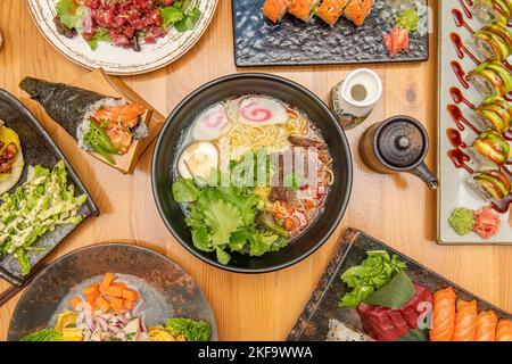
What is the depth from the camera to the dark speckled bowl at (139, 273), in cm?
59.6
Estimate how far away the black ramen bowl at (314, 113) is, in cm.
55.8
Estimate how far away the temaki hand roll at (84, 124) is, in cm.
55.5
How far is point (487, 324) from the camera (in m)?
0.608
